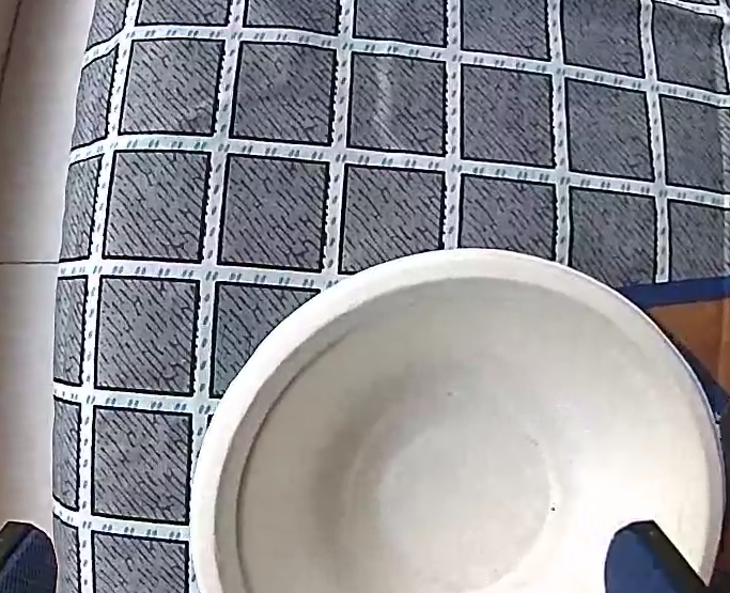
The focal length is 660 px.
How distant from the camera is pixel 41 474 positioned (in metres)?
0.781

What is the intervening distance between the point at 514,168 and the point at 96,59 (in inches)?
6.47

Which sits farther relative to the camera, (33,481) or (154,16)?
(33,481)

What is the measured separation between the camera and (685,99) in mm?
237

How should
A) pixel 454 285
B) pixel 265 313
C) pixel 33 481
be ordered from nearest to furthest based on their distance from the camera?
1. pixel 454 285
2. pixel 265 313
3. pixel 33 481

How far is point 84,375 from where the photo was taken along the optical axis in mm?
211

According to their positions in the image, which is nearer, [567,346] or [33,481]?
[567,346]

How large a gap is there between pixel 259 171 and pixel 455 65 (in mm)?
83

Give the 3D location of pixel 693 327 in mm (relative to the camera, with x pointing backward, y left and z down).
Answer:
(-227, -124, 10)

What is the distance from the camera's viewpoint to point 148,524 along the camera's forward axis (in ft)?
0.675

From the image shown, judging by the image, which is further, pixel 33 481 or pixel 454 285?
pixel 33 481

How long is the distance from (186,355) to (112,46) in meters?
0.123

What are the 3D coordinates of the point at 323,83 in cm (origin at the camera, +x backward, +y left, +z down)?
(-22.6, 1.4, -7.6)

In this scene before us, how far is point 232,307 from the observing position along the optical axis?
217 millimetres

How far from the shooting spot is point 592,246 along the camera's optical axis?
228 mm

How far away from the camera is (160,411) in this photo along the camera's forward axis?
0.210 meters

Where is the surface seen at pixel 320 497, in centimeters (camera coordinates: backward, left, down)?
(-18.4, 1.3, 5.8)

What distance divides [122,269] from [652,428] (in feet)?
0.566

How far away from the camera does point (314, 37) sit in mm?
227

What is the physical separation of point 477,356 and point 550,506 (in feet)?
0.186

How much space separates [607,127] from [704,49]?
2.67 inches

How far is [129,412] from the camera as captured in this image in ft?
0.686

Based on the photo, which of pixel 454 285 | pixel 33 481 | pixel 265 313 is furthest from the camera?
pixel 33 481
